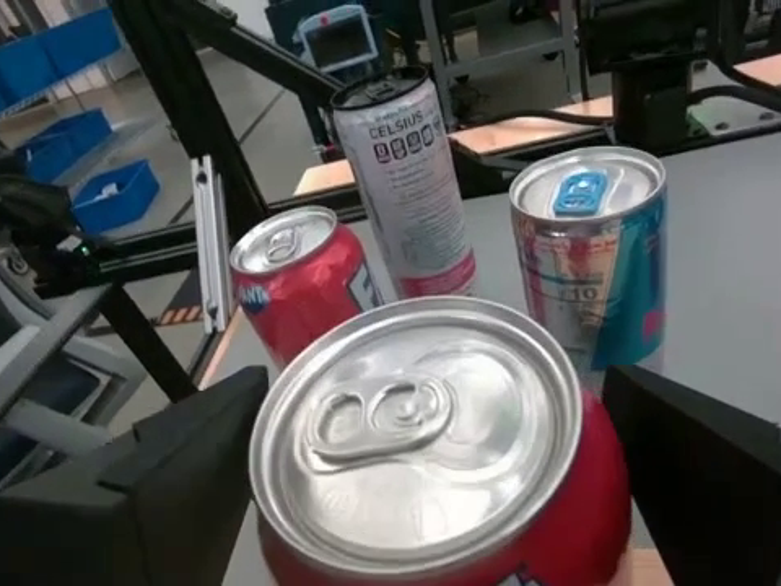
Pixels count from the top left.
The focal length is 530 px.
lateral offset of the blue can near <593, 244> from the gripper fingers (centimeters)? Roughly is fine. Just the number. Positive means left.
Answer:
-6
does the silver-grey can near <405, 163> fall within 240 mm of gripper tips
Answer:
Yes
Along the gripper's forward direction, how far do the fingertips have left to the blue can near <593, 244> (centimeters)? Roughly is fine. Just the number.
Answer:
7
